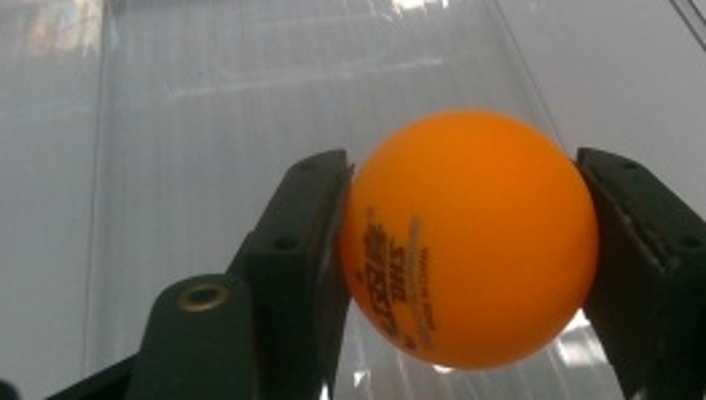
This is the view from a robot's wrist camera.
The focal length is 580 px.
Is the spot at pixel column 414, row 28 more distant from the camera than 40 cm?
no

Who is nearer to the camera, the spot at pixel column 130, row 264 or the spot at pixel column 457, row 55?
the spot at pixel column 130, row 264

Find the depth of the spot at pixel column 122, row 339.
16.5 cm

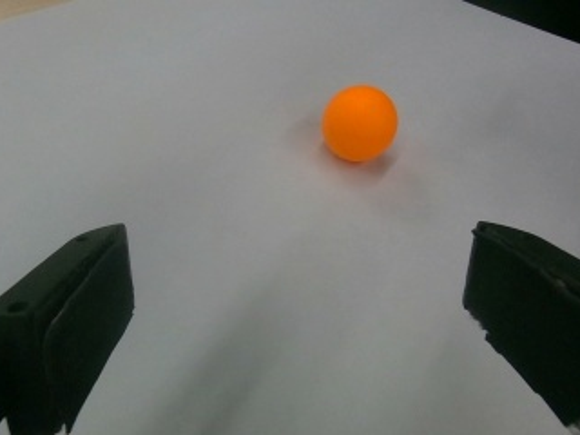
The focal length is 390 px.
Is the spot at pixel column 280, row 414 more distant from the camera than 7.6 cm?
yes

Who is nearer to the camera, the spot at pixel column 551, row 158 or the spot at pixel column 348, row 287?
the spot at pixel column 348, row 287

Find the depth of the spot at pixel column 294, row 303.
16.7 cm

